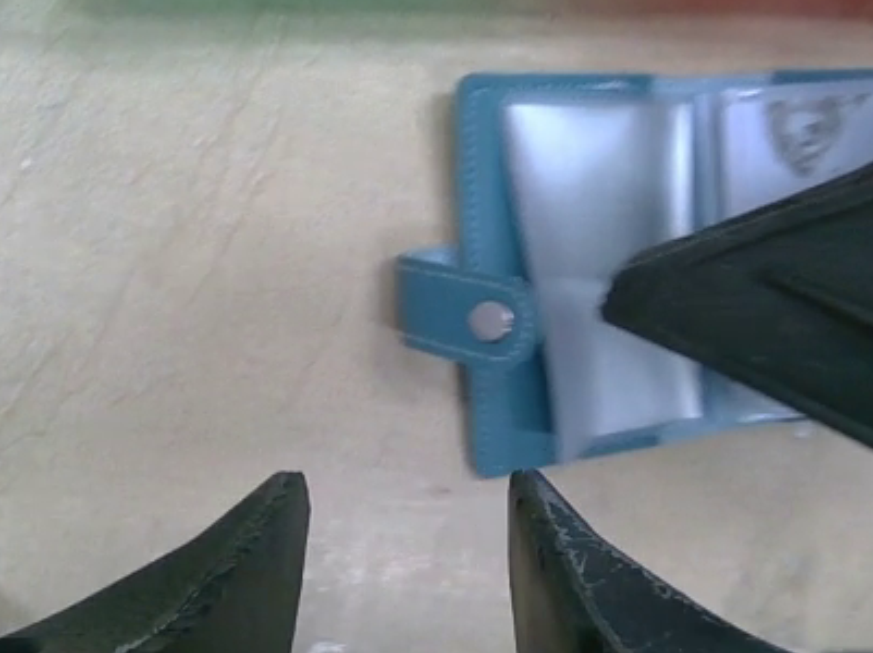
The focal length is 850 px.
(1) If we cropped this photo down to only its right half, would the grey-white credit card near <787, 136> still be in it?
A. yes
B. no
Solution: A. yes
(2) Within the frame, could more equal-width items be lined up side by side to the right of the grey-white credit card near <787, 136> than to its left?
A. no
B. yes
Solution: A. no
